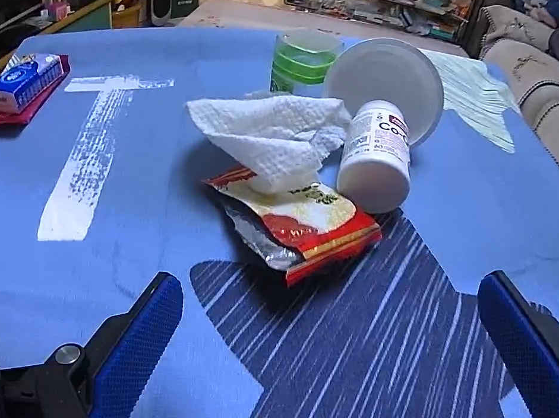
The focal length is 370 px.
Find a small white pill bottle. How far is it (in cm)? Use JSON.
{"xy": [373, 179], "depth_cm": 22.5}
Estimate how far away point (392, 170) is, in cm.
22.0
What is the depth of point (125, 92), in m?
0.301
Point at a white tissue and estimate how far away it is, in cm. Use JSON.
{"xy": [287, 149], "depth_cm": 21.1}
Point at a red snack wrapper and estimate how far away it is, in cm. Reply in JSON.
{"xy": [314, 222], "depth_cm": 19.7}
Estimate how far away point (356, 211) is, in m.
0.215
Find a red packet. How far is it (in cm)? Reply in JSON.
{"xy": [27, 114], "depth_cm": 24.6}
